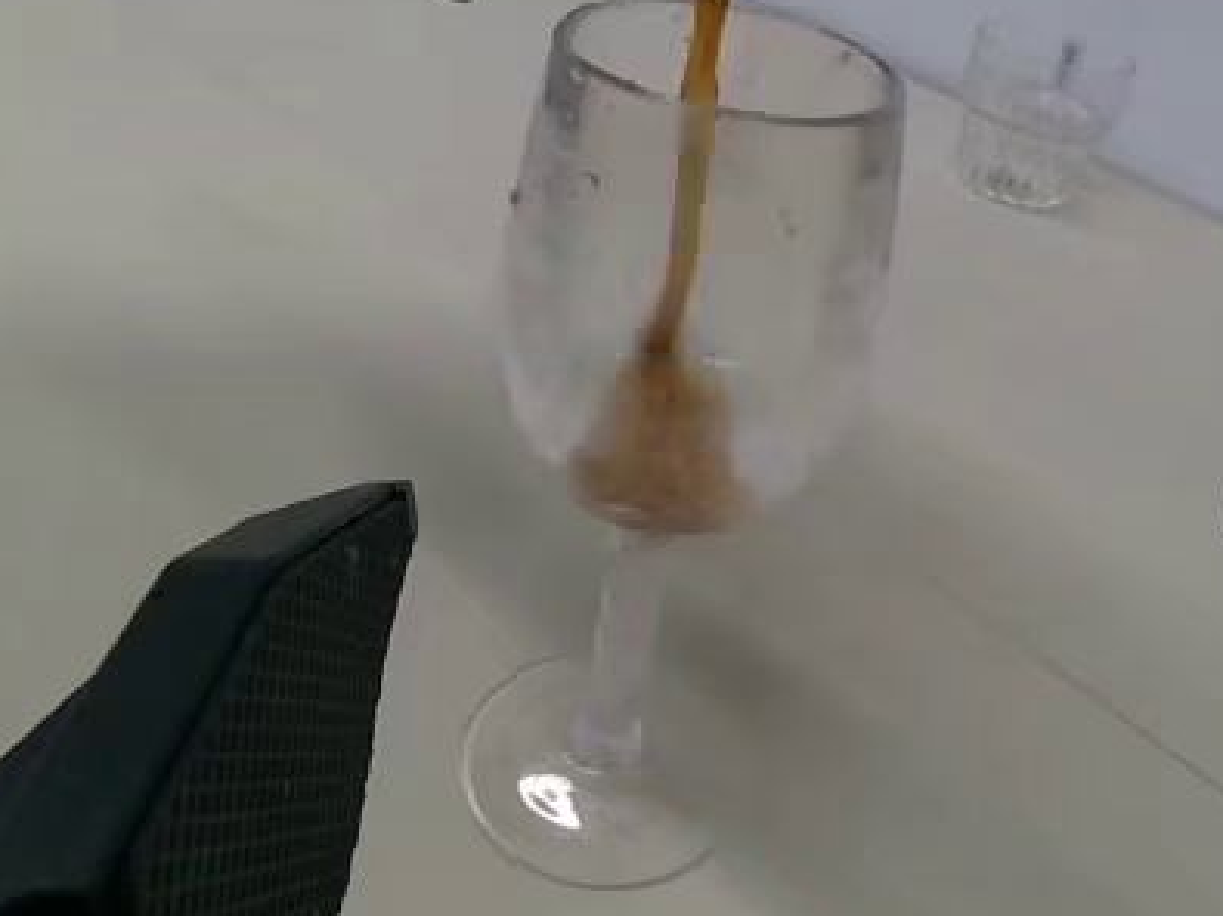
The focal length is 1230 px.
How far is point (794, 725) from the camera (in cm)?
32.4
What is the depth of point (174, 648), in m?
0.069
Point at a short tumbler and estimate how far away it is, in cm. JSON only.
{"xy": [1038, 112], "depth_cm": 66.2}
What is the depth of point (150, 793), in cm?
6.0
